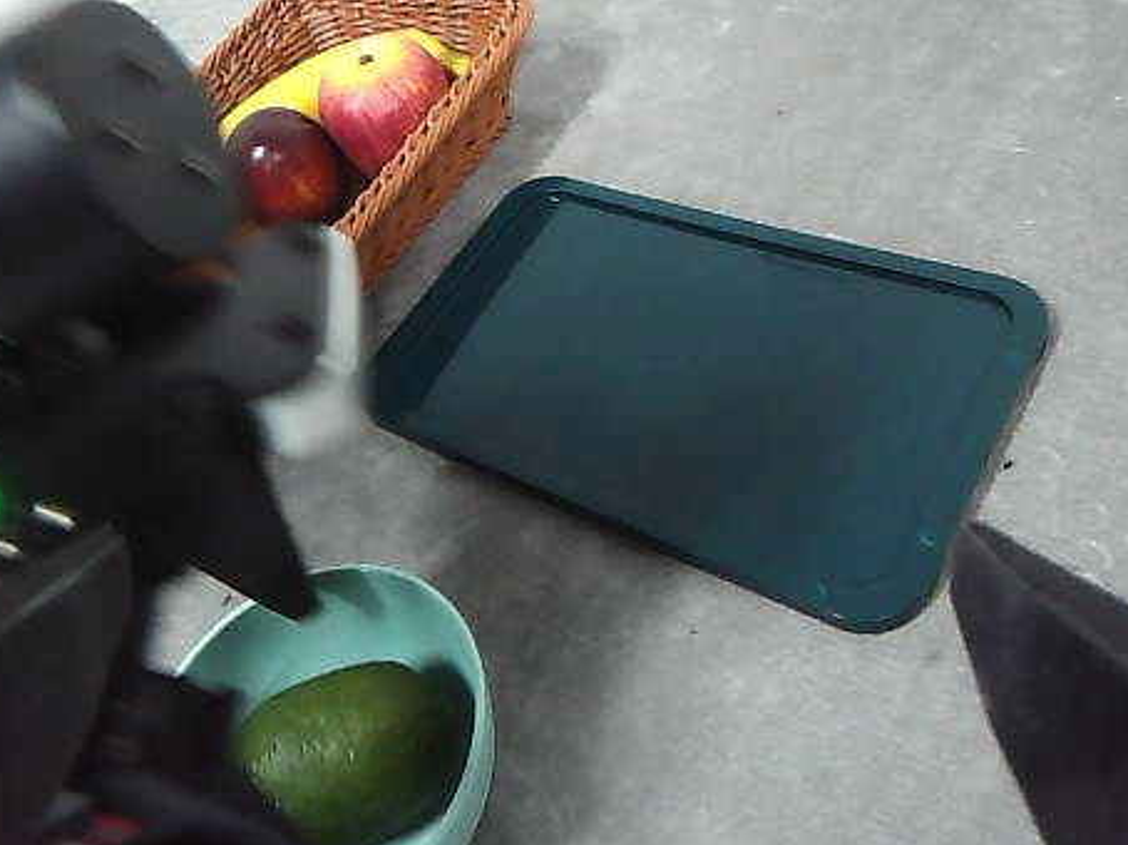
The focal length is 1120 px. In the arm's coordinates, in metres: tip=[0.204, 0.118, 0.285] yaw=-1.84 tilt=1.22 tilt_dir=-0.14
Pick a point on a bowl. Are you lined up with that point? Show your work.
Bowl: pixel (443, 697)
Going straight down, the gripper lands: below the picture
Error right in the picture ≈ -0.110 m
Error up in the picture ≈ 0.115 m
Picture right, in the arm's axes = (cos(yaw), sin(yaw)) = (cos(-1.84), sin(-1.84)) = (-0.266, -0.964)
Picture up, in the arm's axes = (-sin(yaw), cos(yaw)) = (0.964, -0.266)
Move = error right · picture right + error up · picture up = -0.110 · (-0.266, -0.964) + 0.115 · (0.964, -0.266) = (0.140, 0.075) m
Target = tip + move = (0.204, 0.118) + (0.140, 0.075) = (0.344, 0.193) m
Distance to move = √(0.140² + 0.075²) = 0.159 m
Lined up (within 0.02 m)? 0.159 ≥ 0.02, so no
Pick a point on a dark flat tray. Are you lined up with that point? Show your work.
Dark flat tray: pixel (721, 398)
Going straight down, the gripper lands: below the picture
Error right in the picture ≈ -0.006 m
Error up in the picture ≈ 0.240 m
Picture right, in the arm's axes = (cos(yaw), sin(yaw)) = (cos(-1.84), sin(-1.84)) = (-0.266, -0.964)
Picture up, in the arm's axes = (-sin(yaw), cos(yaw)) = (0.964, -0.266)
Move = error right · picture right + error up · picture up = -0.006 · (-0.266, -0.964) + 0.240 · (0.964, -0.266) = (0.233, -0.058) m
Target = tip + move = (0.204, 0.118) + (0.233, -0.058) = (0.437, 0.060) m
Distance to move = √(0.233² + (-0.058)²) = 0.240 m
Lined up (within 0.02 m)? 0.240 ≥ 0.02, so no
